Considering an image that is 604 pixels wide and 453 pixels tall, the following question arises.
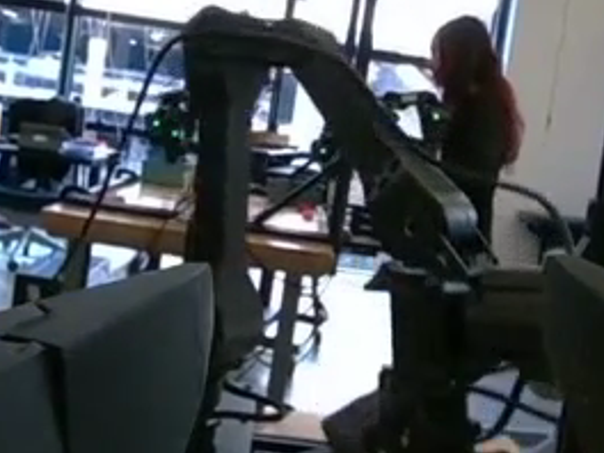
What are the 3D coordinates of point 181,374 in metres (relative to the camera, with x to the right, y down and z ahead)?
(-0.014, 0.017, 0.090)

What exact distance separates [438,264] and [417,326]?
0.164 feet

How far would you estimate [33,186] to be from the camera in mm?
3926

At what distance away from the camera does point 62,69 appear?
4.455 metres

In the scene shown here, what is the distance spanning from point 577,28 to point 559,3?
202 mm

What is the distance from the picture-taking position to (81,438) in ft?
0.215

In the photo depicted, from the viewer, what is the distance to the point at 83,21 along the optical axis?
4.435 m

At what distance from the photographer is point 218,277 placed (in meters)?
0.648

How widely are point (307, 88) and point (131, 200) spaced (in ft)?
5.549

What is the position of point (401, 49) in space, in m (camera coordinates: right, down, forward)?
(0.662, -1.180, 4.840)

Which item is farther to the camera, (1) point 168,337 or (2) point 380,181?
(2) point 380,181

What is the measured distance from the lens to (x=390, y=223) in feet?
1.795

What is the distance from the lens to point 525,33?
4.711 meters

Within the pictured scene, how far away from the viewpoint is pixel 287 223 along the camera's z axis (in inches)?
87.83

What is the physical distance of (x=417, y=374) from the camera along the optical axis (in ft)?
1.776

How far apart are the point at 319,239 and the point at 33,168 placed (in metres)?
2.313

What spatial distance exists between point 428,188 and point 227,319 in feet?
0.716

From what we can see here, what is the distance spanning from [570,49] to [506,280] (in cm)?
463.6

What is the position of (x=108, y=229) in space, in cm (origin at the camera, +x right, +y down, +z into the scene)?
(-49.6, 0.6, 191.8)

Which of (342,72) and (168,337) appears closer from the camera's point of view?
(168,337)
